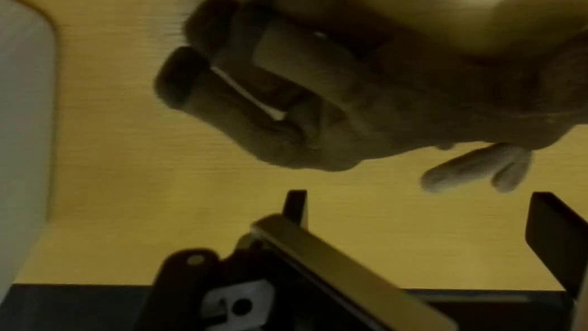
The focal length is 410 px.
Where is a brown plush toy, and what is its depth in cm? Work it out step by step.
Position in the image: (381, 95)
Endpoints: (185, 31), (577, 124)
Apparent size = sqrt((577 - 185)^2 + (124 - 31)^2) = 403 px
Physical size: about 19.1 cm
Depth = focal length * physical size / apparent size = 410 * 19.1 / 403 = 19.4 cm
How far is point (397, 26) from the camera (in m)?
0.213
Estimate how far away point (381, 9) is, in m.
0.207
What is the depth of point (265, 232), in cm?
11.3
